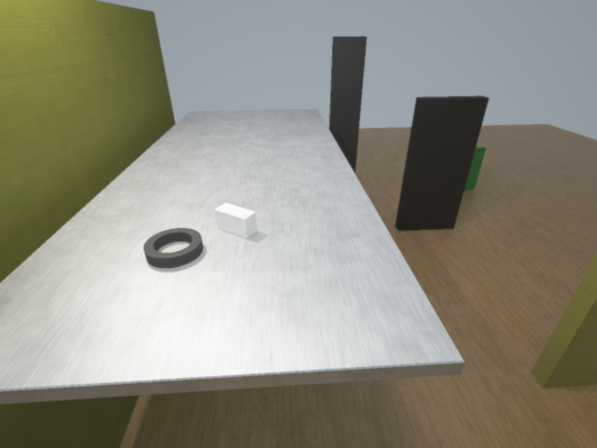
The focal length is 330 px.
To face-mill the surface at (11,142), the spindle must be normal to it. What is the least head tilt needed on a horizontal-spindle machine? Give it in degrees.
0
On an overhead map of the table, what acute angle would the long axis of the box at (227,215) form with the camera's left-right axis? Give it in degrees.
32
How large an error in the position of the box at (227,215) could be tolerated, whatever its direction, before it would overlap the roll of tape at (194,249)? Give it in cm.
6.0
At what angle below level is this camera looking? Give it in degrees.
30
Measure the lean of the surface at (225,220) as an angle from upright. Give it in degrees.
0
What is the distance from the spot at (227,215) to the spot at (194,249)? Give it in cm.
11.4
